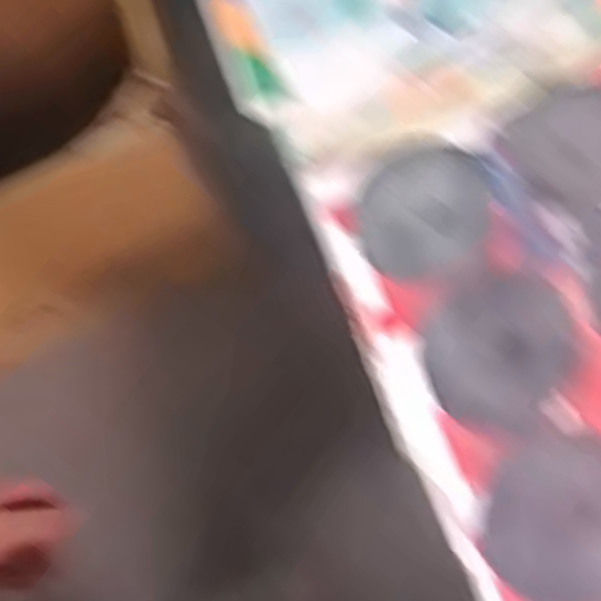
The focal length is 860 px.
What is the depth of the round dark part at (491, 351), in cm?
77.9
